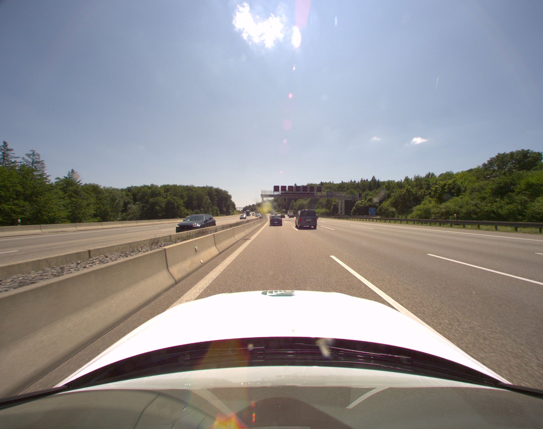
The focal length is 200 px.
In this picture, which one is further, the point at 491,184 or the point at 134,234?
the point at 491,184

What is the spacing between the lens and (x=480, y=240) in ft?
34.1

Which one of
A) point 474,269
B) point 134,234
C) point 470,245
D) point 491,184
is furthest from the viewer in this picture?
point 491,184

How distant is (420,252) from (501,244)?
15.8 feet

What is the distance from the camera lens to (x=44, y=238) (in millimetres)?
15830

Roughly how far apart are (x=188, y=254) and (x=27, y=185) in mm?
69698

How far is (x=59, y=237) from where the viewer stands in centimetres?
1629

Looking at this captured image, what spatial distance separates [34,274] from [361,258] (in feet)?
25.6

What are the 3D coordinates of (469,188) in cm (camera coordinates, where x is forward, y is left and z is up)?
(2703, -2578, 325)

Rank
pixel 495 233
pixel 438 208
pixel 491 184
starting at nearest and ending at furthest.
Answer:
pixel 495 233, pixel 491 184, pixel 438 208

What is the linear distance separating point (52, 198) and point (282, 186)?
53.1 metres

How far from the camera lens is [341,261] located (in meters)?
6.44

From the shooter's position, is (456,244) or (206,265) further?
(456,244)

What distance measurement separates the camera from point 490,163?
63439mm

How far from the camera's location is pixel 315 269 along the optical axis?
217 inches

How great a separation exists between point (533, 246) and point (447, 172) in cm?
7919

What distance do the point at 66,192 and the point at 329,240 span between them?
8063cm

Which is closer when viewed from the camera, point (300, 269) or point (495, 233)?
point (300, 269)

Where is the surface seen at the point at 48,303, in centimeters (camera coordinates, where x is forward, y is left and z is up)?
(218, 244, -95)

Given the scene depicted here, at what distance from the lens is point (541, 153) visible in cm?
5589

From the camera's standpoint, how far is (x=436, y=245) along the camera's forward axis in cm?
920

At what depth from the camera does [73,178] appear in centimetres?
7370

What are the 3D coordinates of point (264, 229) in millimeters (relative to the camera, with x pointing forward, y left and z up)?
(21371, 1122, -1668)
